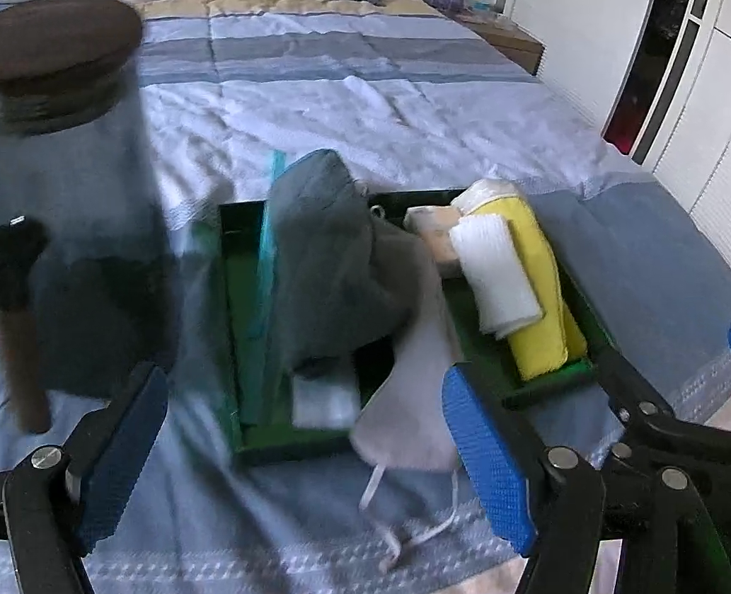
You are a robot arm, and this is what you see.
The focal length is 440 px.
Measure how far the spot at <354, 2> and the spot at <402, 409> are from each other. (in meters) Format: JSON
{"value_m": 1.155}
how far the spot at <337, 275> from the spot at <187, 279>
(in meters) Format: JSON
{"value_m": 0.143}
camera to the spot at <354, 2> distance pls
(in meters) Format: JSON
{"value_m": 1.015}
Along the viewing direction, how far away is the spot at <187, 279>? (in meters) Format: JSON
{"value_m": 0.332}
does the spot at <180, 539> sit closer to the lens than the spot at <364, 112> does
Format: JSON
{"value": true}
